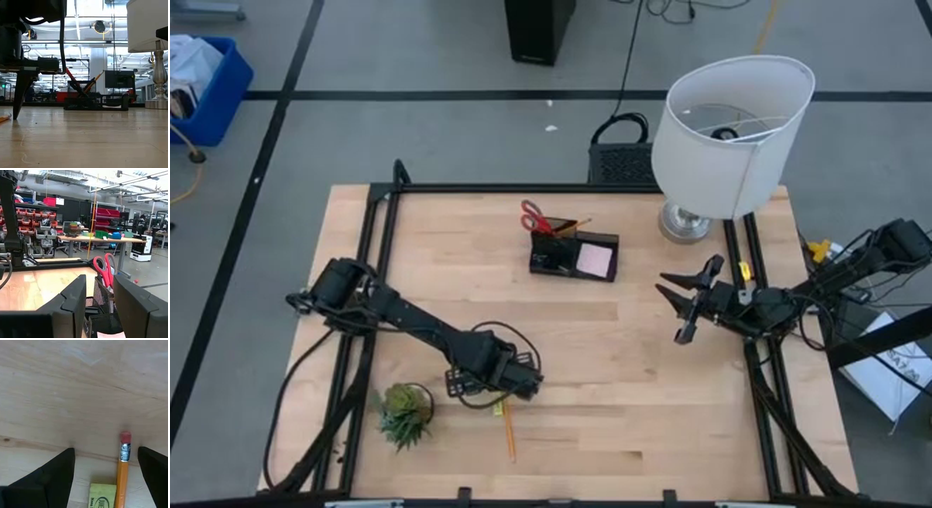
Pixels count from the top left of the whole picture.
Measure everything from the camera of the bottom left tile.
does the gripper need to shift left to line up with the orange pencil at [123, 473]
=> Nope
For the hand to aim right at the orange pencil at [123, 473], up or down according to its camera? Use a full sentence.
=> Pointing the TCP at the orange pencil at [123, 473] means moving it in the image down.
